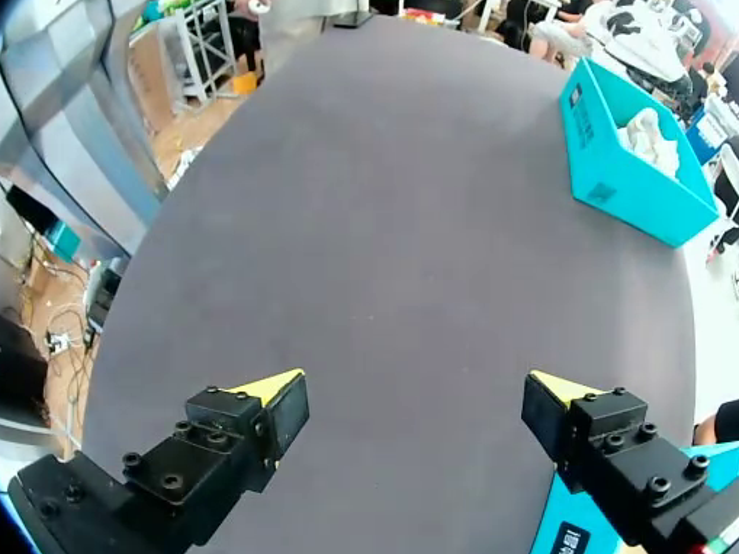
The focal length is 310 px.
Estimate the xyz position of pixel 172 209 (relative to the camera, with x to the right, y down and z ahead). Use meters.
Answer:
(-0.318, -0.100, 0.404)

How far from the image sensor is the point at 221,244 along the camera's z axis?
14.98 inches

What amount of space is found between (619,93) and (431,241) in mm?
649

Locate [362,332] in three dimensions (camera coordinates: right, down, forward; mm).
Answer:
(-9, 62, 339)

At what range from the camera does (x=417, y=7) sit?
165.5 centimetres

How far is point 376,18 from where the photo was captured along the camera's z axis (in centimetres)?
68.9

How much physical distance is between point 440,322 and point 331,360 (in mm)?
131

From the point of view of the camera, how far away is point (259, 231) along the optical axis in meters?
0.388

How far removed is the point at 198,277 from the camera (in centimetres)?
36.2

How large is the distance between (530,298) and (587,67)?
0.522 m

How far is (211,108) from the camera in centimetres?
161.3

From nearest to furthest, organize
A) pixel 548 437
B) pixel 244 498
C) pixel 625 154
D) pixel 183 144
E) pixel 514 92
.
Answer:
pixel 548 437, pixel 244 498, pixel 625 154, pixel 514 92, pixel 183 144

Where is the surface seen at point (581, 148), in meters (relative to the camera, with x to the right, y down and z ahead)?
(0.369, -0.230, 0.412)

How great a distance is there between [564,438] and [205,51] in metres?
2.318

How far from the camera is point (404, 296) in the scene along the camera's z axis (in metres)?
0.355

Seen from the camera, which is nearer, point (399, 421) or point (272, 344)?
point (399, 421)

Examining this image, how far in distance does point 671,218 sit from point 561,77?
545 mm

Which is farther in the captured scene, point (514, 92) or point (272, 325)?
point (514, 92)

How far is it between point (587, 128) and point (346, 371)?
0.552m

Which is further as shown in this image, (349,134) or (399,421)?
(349,134)

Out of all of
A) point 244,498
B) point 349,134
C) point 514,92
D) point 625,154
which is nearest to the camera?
point 244,498

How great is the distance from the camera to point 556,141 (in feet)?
1.568

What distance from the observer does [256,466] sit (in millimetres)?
71
